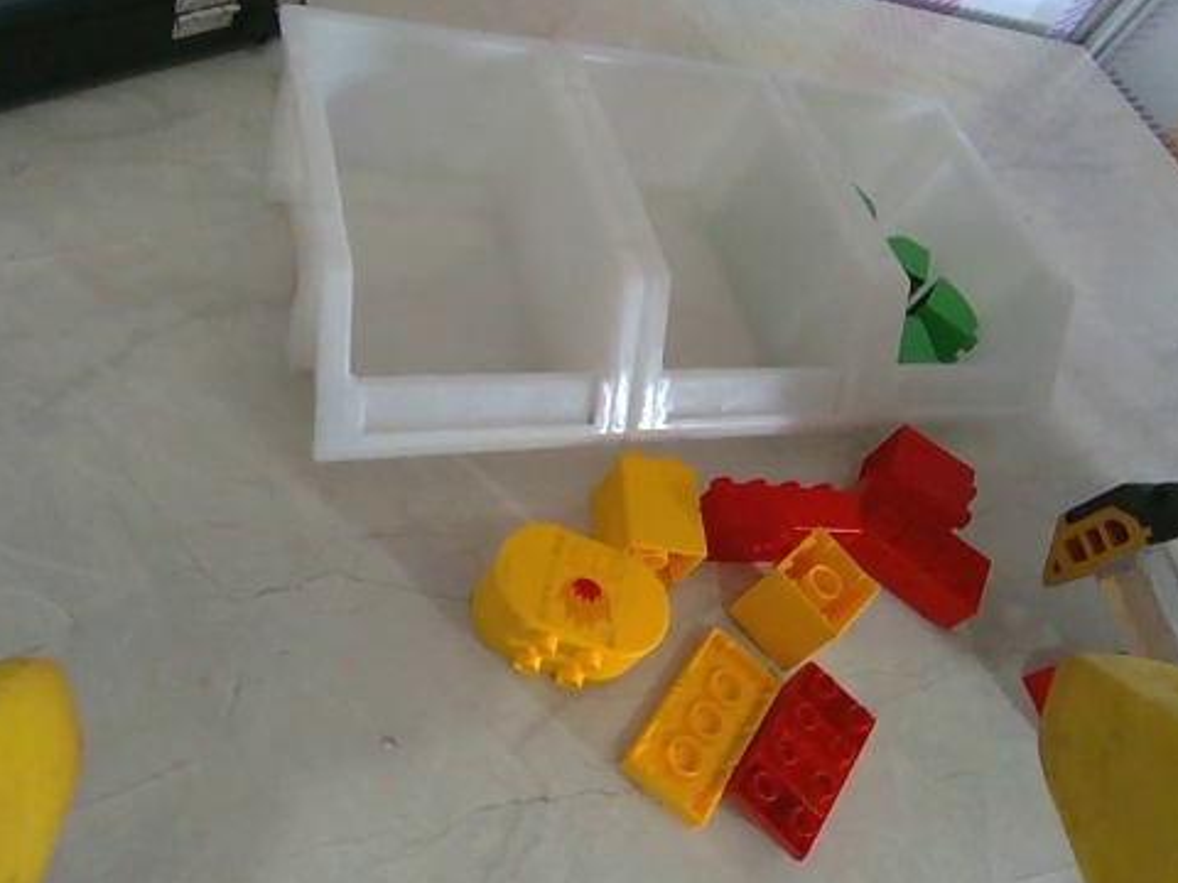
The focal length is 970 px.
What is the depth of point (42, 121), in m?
0.41
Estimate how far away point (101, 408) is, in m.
0.34
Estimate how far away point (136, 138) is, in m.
0.42
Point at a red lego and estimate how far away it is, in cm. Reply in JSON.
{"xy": [796, 766], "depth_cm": 32.8}
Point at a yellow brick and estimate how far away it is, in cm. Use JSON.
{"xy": [688, 749], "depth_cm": 32.9}
